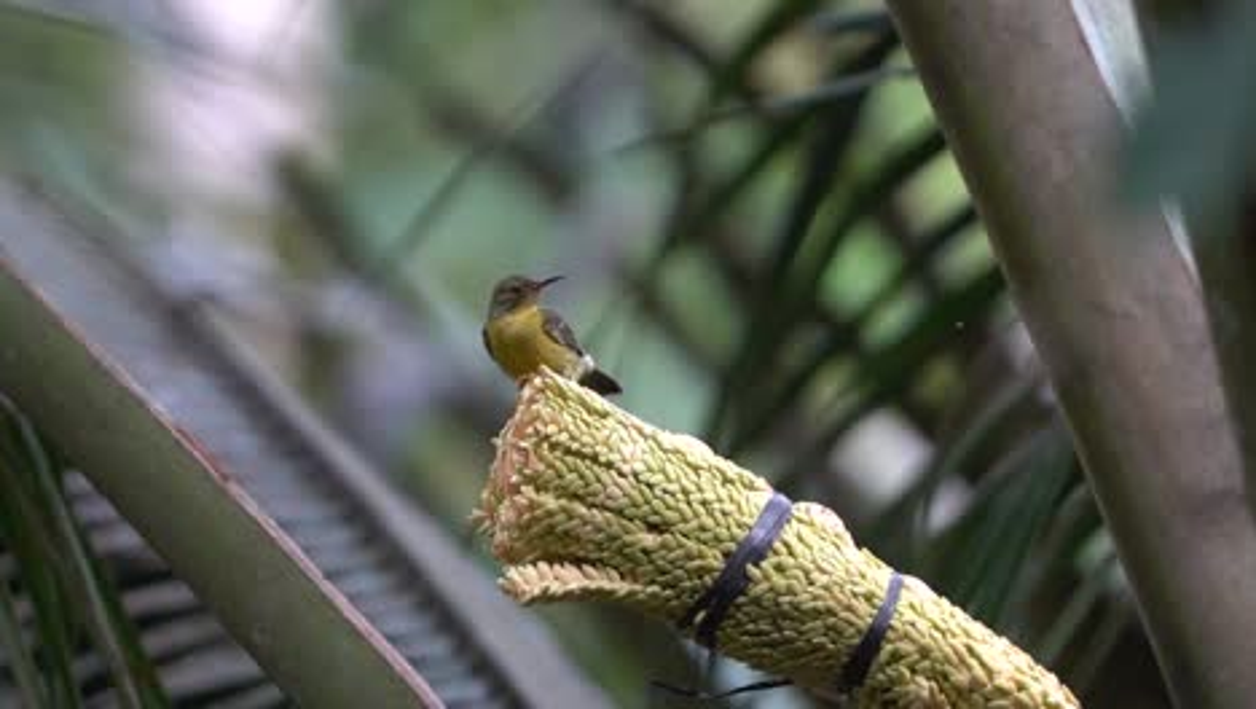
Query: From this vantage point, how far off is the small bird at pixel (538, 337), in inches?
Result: roughly 82.4 inches
